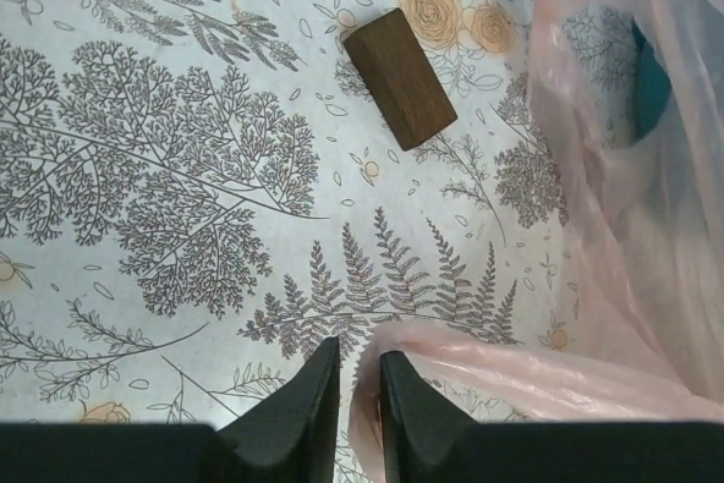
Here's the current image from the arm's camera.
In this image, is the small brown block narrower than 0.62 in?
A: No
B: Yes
A: No
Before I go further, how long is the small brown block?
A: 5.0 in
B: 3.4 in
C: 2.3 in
C: 2.3 in
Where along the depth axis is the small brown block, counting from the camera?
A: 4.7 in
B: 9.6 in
B: 9.6 in
